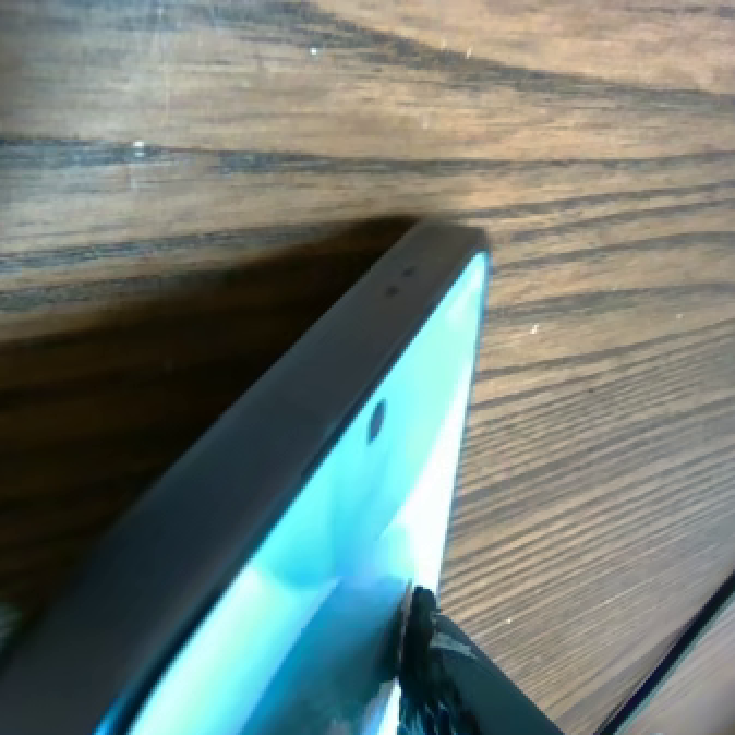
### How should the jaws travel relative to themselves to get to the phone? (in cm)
0.4 cm right, 3.9 cm up and 1.3 cm back

